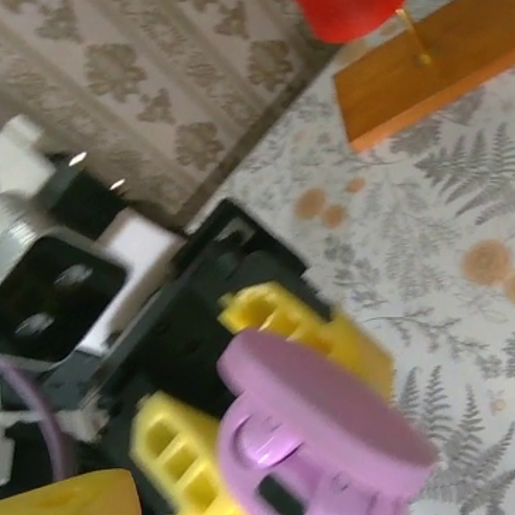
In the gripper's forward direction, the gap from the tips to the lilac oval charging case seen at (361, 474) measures 0.7 inches.
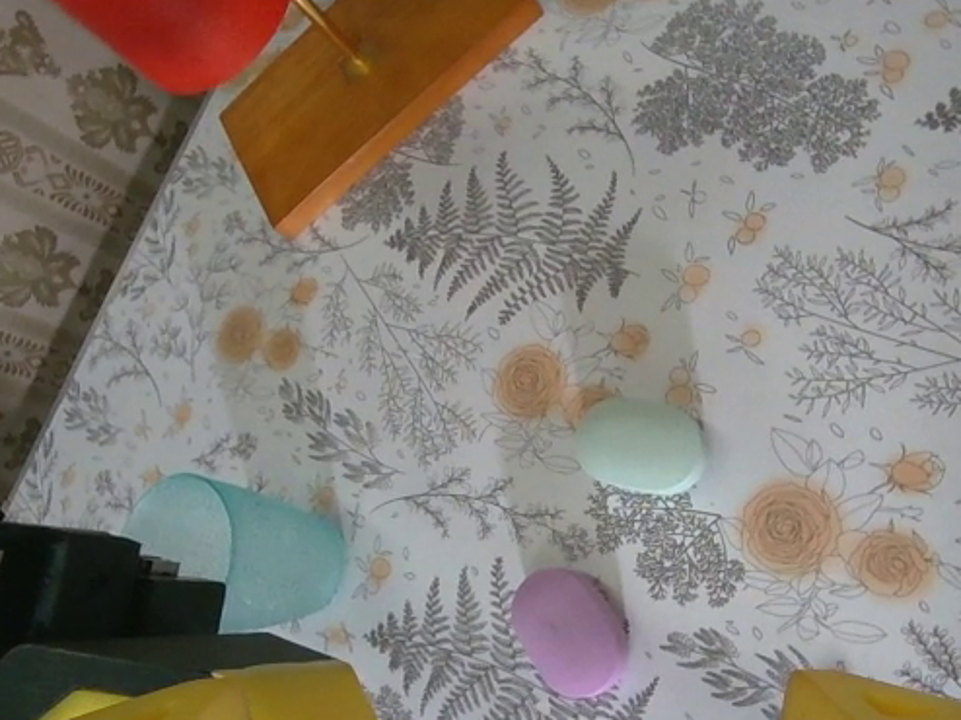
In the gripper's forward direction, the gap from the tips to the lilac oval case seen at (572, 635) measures 7.6 inches.
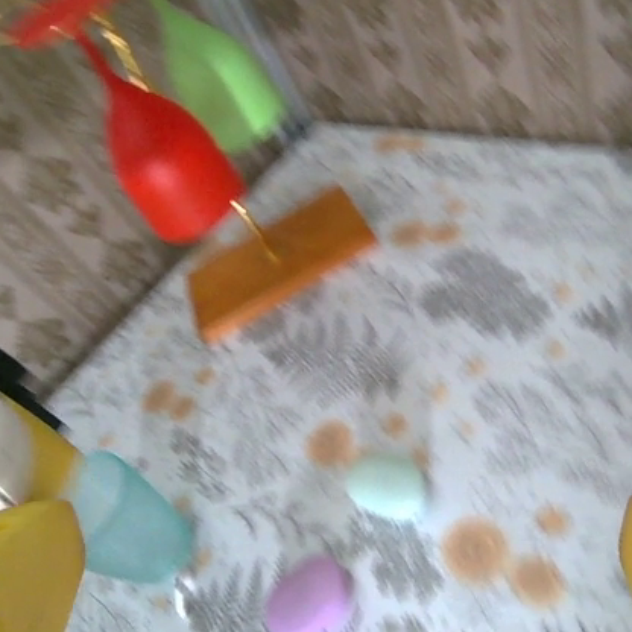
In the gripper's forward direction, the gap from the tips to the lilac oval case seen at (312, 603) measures 7.5 inches.
